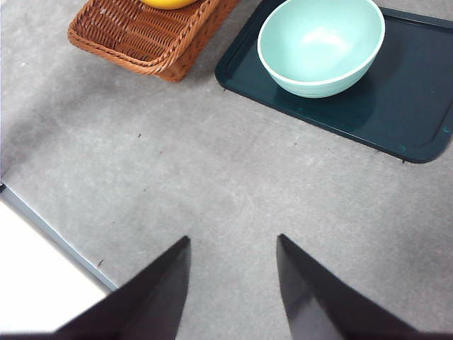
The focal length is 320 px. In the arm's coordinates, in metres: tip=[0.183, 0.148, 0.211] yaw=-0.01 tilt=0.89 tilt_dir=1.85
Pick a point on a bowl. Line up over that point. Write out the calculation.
Bowl: at (321, 43)
Going straight down, the gripper lands at: (302, 295)
Error right in the image ≈ 0.049 m
Error up in the image ≈ 0.266 m
Image right, in the arm's axes = (cos(yaw), sin(yaw)) = (cos(-0.01), sin(-0.01)) = (1.000, -0.010)
Image up, in the arm's axes = (-sin(yaw), cos(yaw)) = (0.010, 1.000)
Move = error right * image right + error up * image up = 0.049 * (1.000, -0.010) + 0.266 * (0.010, 1.000) = (0.052, 0.266) m
Target = tip + move = (0.183, 0.148) + (0.052, 0.266) = (0.235, 0.414) m
Length of the move = sqrt(0.052^2 + 0.266^2) = 0.271 m
Lined up to begin with (within 0.02 m)? 0.271 >= 0.02, so no
